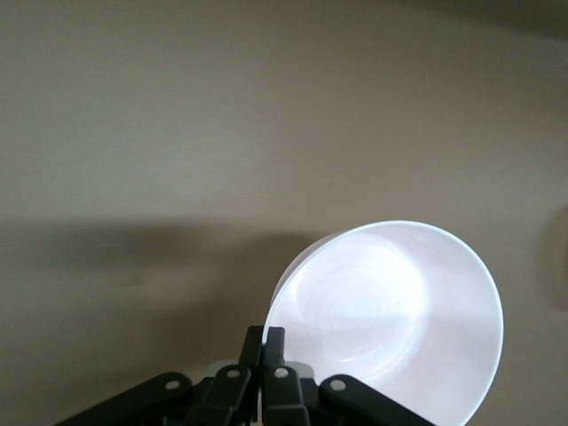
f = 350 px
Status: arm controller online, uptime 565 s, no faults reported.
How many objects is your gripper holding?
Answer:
One
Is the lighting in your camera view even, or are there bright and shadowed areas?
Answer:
The lighting is uneven, with a bright glare and dark shadows.
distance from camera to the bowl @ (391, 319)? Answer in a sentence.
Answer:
The photo places the bowl @ (391, 319) at a depth of 19.6 cm.
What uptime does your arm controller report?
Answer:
The arm controller reports an uptime of 565 s.
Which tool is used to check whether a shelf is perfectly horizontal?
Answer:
A spirit level
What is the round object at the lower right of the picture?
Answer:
A white bowl or cup
